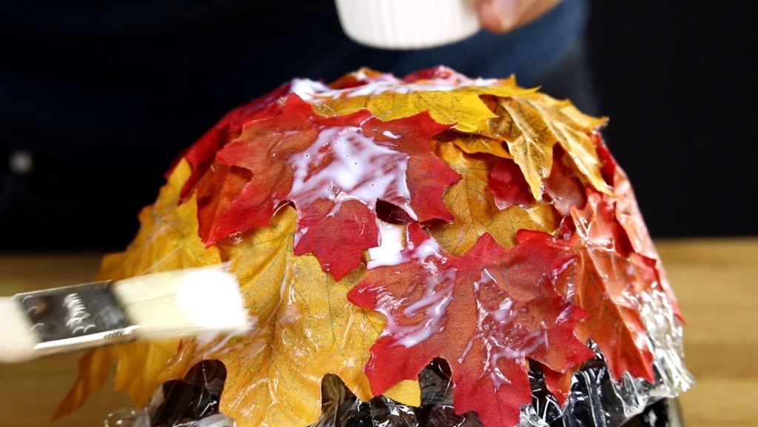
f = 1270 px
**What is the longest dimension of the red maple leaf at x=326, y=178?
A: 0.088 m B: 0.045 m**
A

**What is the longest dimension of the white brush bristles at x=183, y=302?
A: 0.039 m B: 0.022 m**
A

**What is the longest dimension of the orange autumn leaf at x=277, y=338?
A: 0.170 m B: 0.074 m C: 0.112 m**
C

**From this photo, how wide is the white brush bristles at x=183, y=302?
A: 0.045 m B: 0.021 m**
B

